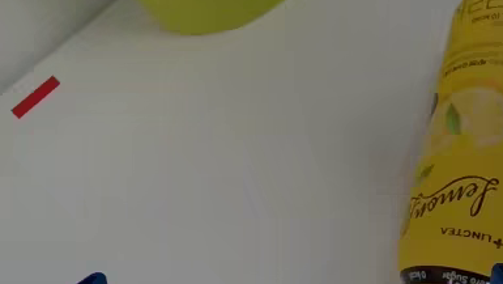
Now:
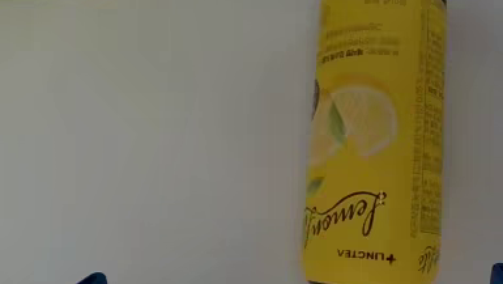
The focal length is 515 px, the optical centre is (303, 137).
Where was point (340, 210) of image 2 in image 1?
[448, 191]
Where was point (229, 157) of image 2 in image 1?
[334, 176]
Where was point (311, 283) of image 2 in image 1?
[405, 273]
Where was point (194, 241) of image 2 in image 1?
[284, 247]
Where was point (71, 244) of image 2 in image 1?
[166, 236]
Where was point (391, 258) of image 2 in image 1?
[499, 242]
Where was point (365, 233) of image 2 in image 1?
[472, 214]
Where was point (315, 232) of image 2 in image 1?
[418, 214]
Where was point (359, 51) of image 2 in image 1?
[482, 62]
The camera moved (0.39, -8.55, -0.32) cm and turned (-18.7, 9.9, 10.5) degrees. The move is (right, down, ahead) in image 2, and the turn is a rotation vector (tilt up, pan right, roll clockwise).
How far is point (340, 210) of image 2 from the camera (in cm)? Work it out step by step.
Match in image 1: (448, 191)
Lens distortion: small
Without the rotation = (448, 191) rotated by (18.7, -9.9, -10.5) degrees = (350, 3)
Parallax in y = 3 − 210 = -207 px
Pixels from centre = 3 − 137 = -134 px
Depth = (focal length × move down − pixels from centre × move ahead) / parallax = (515 × (-8.55) − (-134) × (-0.32)) / (-207) = (-4403.25 − 42.88) / (-207) = -4446.13 / (-207) = 21.5 cm
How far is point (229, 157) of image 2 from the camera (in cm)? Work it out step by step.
Match in image 1: (334, 176)
Lens distortion: small
Without the rotation = (334, 176) rotated by (18.7, -9.9, -10.5) degrees = (235, 7)
Parallax in y = 7 − 157 = -150 px
Pixels from centre = 7 − 137 = -130 px
Depth = (focal length × move down − pixels from centre × move ahead) / parallax = (515 × (-8.55) − (-130) × (-0.32)) / (-150) = (-4403.25 − 41.6) / (-150) = -4444.85 / (-150) = 29.6 cm
